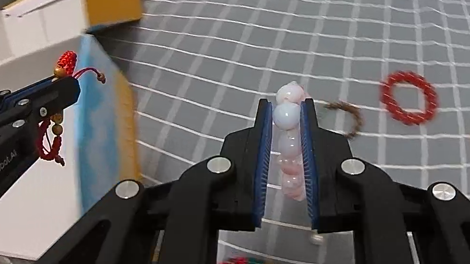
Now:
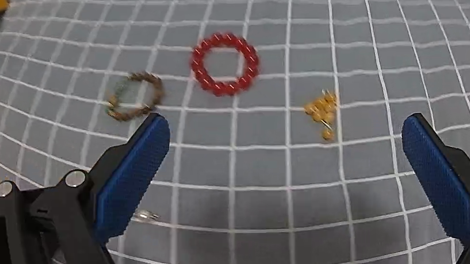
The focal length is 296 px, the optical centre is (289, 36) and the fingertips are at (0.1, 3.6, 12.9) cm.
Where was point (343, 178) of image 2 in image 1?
out of view
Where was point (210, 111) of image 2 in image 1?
[404, 138]
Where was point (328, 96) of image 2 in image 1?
out of view
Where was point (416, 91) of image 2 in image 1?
out of view
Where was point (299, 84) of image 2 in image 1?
[467, 117]
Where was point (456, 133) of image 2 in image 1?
out of view
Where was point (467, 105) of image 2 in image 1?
out of view
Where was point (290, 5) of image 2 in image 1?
[450, 50]
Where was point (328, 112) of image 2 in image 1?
out of view
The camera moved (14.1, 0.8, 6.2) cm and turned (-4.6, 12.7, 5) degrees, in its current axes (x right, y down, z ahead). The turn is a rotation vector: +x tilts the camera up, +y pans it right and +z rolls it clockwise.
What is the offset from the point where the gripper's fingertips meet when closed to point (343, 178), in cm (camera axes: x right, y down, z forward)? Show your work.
Same point in image 1: out of view, so can't triangulate
Estimated depth: about 23.2 cm
Right of the camera: about 4.7 cm
Down from the camera: about 12.3 cm
Offset = (right, down, depth) - fingertips = (4.7, 12.3, 23.2) - (0.1, 3.6, 12.9) = (4.6, 8.7, 10.3) cm
Between the fingers? no
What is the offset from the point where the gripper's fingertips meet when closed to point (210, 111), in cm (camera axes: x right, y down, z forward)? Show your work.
Same point in image 1: (404, 138)
Lens distortion: too large to triangulate
Estimated depth: about 26.6 cm
Right of the camera: about -7.5 cm
Down from the camera: about 7.1 cm
Offset = (right, down, depth) - fingertips = (-7.5, 7.1, 26.6) - (0.1, 3.6, 12.9) = (-7.6, 3.5, 13.7) cm
Between the fingers? no
